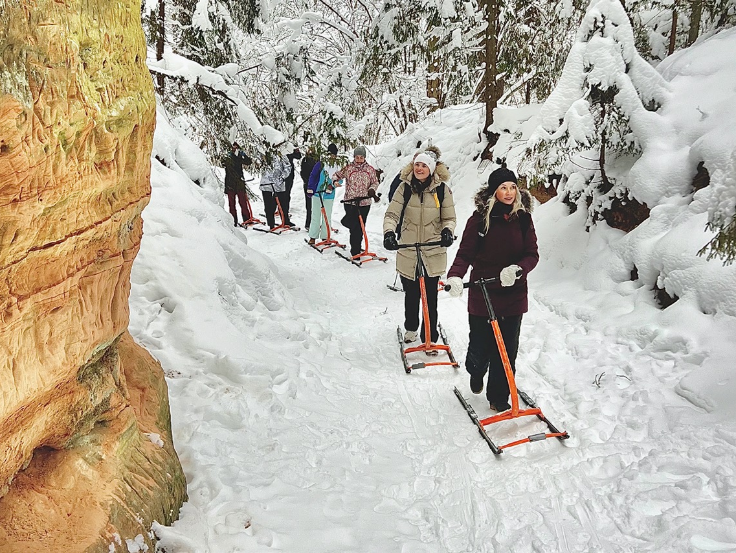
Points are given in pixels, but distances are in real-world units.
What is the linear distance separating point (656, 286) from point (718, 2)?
492 cm

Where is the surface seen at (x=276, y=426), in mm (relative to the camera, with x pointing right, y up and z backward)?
(-770, -1258, -4126)

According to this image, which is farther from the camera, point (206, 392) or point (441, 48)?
point (441, 48)

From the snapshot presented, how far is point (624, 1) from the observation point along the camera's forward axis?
24.4 feet

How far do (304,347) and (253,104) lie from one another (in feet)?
13.6

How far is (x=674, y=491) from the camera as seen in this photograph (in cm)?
308

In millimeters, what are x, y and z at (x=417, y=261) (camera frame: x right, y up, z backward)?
(565, 172, -5680)

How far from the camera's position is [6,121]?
1690mm

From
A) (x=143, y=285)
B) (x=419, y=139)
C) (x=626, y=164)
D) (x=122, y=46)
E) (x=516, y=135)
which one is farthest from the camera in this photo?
(x=419, y=139)

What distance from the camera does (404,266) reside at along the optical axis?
228 inches

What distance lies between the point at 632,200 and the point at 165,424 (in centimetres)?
630

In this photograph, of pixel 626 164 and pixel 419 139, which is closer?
pixel 626 164

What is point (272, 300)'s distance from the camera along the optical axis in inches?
262

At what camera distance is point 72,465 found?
2.46 meters

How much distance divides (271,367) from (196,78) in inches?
152

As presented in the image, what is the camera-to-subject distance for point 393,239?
515cm

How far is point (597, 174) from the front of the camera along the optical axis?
739 centimetres

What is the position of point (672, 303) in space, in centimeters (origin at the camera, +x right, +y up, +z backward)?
(325, -28, -531)

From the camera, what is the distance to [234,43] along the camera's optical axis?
815 centimetres

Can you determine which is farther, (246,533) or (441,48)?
(441,48)

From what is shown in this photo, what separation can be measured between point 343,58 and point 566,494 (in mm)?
12355

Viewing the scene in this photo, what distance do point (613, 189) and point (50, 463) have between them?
707 centimetres

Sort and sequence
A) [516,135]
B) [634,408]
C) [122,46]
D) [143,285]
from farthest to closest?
[516,135], [143,285], [634,408], [122,46]
